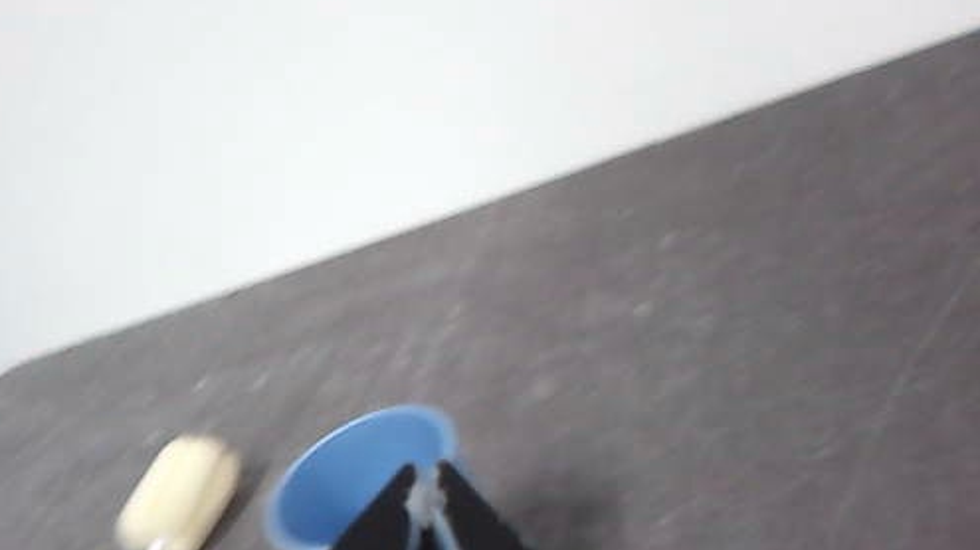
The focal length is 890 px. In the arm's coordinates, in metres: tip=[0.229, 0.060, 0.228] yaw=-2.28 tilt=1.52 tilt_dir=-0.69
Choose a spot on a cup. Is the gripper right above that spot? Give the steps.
Cup: at (339, 487)
Where the gripper would land: below the image
Offset right in the image: about -0.092 m
Offset up in the image: about 0.213 m
Image right, in the arm's axes = (cos(yaw), sin(yaw)) = (cos(-2.28), sin(-2.28)) = (-0.651, -0.759)
Image up, in the arm's axes = (-sin(yaw), cos(yaw)) = (0.759, -0.651)
Move = offset right * image right + offset up * image up = -0.092 * (-0.651, -0.759) + 0.213 * (0.759, -0.651) = (0.222, -0.069) m
Goal = tip + move = (0.229, 0.060) + (0.222, -0.069) = (0.451, -0.009) m
Distance to move = sqrt(0.222^2 + (-0.069)^2) = 0.232 m
Lined up (within 0.02 m)? 0.232 >= 0.02, so no
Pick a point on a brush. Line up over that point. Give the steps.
Brush: at (177, 513)
Where the gripper would land: below the image
Offset right in the image: about -0.232 m
Offset up in the image: about 0.329 m
Image right, in the arm's axes = (cos(yaw), sin(yaw)) = (cos(-2.28), sin(-2.28)) = (-0.651, -0.759)
Image up, in the arm's axes = (-sin(yaw), cos(yaw)) = (0.759, -0.651)
Move = offset right * image right + offset up * image up = -0.232 * (-0.651, -0.759) + 0.329 * (0.759, -0.651) = (0.401, -0.038) m
Goal = tip + move = (0.229, 0.060) + (0.401, -0.038) = (0.630, 0.022) m
Distance to move = sqrt(0.401^2 + (-0.038)^2) = 0.403 m
Lined up before the move (within 0.02 m)? 0.403 >= 0.02, so no
